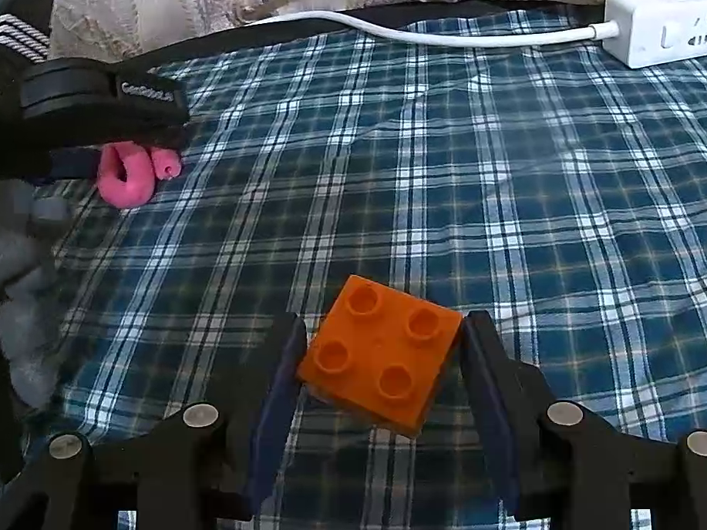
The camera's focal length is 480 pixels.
If tape were laid horizontally from the left edge of the picture, which would it reach only using more tape, the orange studded plastic brick near [377, 356] or the white power strip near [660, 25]?
[A] the white power strip
[B] the orange studded plastic brick
[A] the white power strip

In a mirrored copy of this image, which would be further right, the white power strip or the orange studded plastic brick near [377, 356]?
[A] the orange studded plastic brick
[B] the white power strip
[A] the orange studded plastic brick

